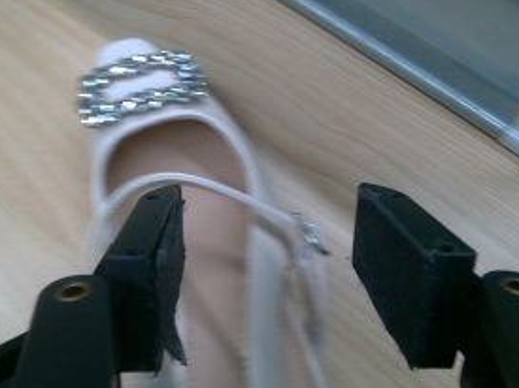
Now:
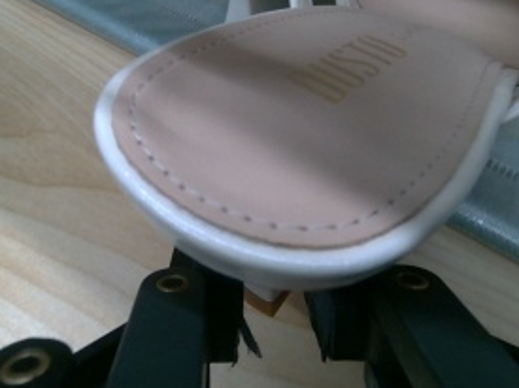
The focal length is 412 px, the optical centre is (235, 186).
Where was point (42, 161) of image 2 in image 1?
out of view
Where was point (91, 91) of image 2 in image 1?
out of view
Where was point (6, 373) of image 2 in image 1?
on the gripper
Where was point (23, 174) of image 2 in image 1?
out of view
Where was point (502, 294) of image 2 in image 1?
[259, 7]
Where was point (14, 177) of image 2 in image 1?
out of view
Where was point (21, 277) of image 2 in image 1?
out of view
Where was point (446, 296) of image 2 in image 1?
on the gripper
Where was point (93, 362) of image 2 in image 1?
on the gripper
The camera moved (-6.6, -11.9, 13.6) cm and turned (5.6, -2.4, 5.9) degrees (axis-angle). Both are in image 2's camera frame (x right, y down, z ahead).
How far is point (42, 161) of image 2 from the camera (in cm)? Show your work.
Same point in image 1: out of view, so can't triangulate
Estimated depth ≈ 16.3 cm
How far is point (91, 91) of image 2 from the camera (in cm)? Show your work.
Same point in image 1: out of view, so can't triangulate
Estimated depth ≈ 17.5 cm
